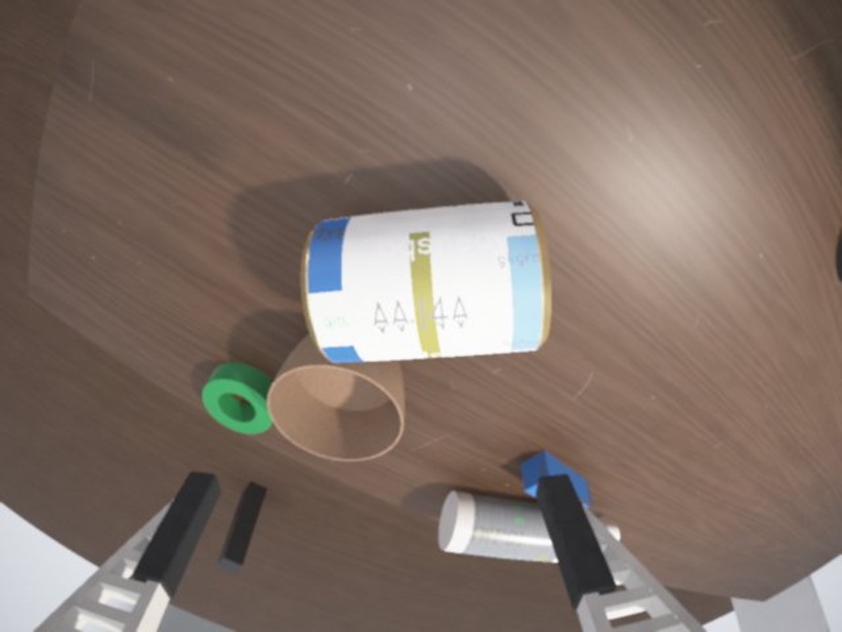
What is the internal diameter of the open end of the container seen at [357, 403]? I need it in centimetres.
about 8.4 centimetres
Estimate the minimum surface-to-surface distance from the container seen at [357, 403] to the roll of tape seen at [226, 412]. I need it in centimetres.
about 2.1 centimetres
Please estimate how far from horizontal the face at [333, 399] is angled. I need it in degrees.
about 2°
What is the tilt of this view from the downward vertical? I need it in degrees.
about 34°
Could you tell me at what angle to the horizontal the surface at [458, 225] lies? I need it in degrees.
about 70°
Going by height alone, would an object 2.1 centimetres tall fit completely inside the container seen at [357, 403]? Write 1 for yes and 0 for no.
1
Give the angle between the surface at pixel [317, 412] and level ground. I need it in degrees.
about 80°
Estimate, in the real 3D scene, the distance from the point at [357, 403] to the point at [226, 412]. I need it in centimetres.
about 10.7 centimetres
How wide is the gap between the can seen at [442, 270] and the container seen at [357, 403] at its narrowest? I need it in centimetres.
about 0.7 centimetres
